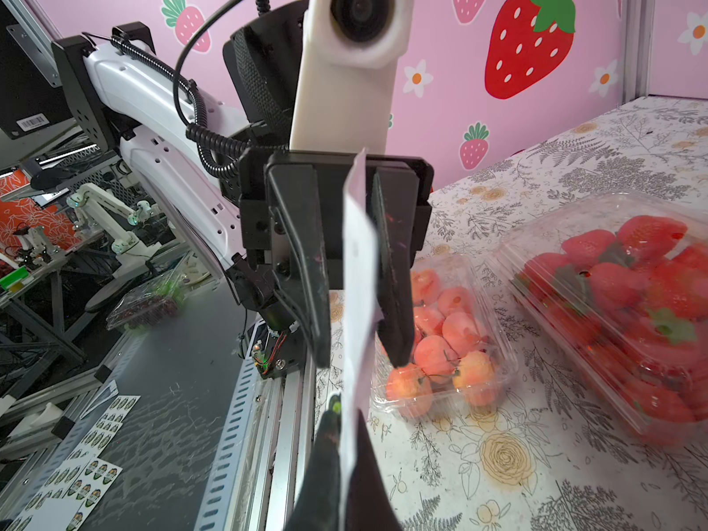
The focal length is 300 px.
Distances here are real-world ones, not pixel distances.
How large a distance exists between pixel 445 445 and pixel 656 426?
0.490 ft

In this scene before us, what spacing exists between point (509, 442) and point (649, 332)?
131 mm

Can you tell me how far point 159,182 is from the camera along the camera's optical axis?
0.365 m

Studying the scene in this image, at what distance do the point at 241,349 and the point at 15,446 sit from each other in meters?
0.485

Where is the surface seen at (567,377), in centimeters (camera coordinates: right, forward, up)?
(19.6, 28.6, -9.6)

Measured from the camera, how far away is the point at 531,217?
1.560 ft

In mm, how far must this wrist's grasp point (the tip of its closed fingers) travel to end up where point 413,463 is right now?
228

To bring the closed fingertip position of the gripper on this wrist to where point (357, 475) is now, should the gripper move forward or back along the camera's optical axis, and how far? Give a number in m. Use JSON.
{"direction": "back", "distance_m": 0.027}

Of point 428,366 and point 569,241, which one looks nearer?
point 428,366

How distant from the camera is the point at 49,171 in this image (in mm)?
655

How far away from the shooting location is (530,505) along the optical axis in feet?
0.755

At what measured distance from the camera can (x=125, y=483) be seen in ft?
1.282

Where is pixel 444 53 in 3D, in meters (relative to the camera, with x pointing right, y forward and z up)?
(0.182, 0.603, 0.400)

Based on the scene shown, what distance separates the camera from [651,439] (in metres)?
0.218

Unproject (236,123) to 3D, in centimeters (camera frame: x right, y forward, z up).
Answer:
(-13.4, 32.9, 15.1)

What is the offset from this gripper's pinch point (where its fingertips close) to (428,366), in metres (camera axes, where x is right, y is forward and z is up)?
(0.076, 0.200, -0.042)

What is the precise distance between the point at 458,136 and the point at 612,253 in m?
0.481

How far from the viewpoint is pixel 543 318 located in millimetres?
289

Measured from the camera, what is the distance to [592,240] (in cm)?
30.5

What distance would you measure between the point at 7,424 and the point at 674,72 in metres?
1.562

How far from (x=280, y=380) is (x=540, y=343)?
325 mm

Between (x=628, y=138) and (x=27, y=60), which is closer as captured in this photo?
(x=628, y=138)

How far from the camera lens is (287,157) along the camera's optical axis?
144 millimetres

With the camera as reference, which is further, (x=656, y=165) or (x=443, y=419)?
(x=656, y=165)

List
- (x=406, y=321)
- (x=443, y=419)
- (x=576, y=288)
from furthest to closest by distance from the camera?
1. (x=443, y=419)
2. (x=576, y=288)
3. (x=406, y=321)

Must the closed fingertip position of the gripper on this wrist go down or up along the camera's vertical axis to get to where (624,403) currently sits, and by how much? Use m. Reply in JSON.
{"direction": "down", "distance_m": 0.034}

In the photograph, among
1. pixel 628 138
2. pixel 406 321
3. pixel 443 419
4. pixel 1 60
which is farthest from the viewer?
pixel 1 60
